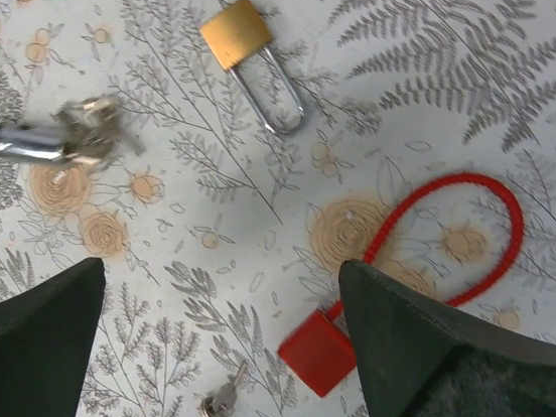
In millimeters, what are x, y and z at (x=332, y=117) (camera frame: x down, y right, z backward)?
(-48, 28, -235)

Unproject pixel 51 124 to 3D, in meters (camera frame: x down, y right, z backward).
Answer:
(-0.050, -0.134, -0.243)

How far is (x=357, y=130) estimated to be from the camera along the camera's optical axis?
23.5 centimetres

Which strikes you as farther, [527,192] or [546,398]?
[527,192]

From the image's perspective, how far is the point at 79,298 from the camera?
0.118m

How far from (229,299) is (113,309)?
7.1 cm

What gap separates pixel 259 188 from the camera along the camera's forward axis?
239mm

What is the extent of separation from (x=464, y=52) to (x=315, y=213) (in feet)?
0.354

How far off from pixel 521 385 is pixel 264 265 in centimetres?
18.4

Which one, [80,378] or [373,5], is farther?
[373,5]

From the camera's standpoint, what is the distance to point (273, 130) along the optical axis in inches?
9.24

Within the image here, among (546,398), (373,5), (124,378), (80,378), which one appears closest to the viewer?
(546,398)

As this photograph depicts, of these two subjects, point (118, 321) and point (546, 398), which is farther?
point (118, 321)

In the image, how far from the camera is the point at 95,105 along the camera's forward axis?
0.791 feet

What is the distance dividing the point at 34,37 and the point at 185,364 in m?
0.212

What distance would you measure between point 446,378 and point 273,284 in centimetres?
16.4

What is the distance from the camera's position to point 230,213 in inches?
9.49

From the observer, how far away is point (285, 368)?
0.805 feet

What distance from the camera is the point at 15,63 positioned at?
9.53 inches

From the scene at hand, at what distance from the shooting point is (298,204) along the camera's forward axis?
239mm

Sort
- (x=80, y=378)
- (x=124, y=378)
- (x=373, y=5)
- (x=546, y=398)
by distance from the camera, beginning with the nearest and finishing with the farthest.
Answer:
(x=546, y=398), (x=80, y=378), (x=373, y=5), (x=124, y=378)

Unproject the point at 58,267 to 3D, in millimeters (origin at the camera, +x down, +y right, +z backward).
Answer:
(36, -133, -249)

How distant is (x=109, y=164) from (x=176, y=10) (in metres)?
0.094
